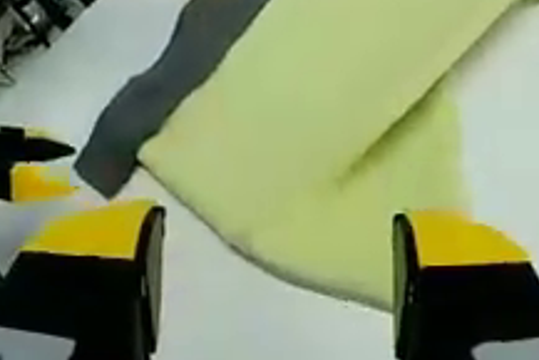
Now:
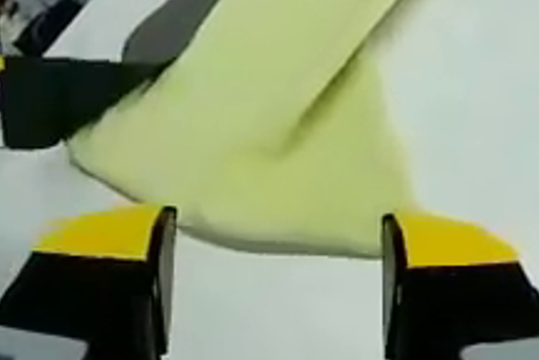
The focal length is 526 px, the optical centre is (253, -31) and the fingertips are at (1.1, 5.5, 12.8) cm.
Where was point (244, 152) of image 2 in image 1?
[303, 172]
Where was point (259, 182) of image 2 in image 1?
[316, 210]
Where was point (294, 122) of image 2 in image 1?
[361, 148]
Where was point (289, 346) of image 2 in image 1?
out of view
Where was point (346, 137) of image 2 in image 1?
[415, 176]
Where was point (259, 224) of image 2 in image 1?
[312, 259]
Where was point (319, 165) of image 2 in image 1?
[385, 205]
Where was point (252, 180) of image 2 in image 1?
[308, 206]
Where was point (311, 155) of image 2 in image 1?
[375, 188]
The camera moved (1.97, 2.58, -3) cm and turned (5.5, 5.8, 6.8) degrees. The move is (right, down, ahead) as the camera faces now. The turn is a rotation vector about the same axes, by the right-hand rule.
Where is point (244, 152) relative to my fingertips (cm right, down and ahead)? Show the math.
In image 1: (303, 172)
Lens distortion: large, but it has little effect on this depth
Without the rotation = (303, 172) rotated by (-5.5, -5.8, -6.8) degrees = (278, 226)
Shift in y = 226 - 152 = 74 px
Pixels from centre = 226 - (-31) = 257 px
Depth = (focal length * move down - pixels from centre * move ahead) / shift = (526 * 2.58 - 257 * (-3)) / 74 = (1357.08 - (-771)) / 74 = 2128.08 / 74 = 28.8 cm
Right of the camera ~ -0.5 cm
Down from the camera ~ 10.5 cm
From the fingertips = (right, down, depth) - fingertips = (-0.5, 10.5, 28.8) - (1.1, 5.5, 12.8) = (-1.6, 5.0, 16.0) cm
Between the fingers? no
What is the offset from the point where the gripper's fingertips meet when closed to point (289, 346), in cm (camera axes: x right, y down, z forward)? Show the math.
In image 1: out of view, so can't triangulate
Depth ~ 17.1 cm
Right of the camera ~ 1.4 cm
Down from the camera ~ 15.1 cm
From the fingertips = (right, down, depth) - fingertips = (1.4, 15.1, 17.1) - (1.1, 5.5, 12.8) = (0.3, 9.6, 4.3) cm
Between the fingers? no
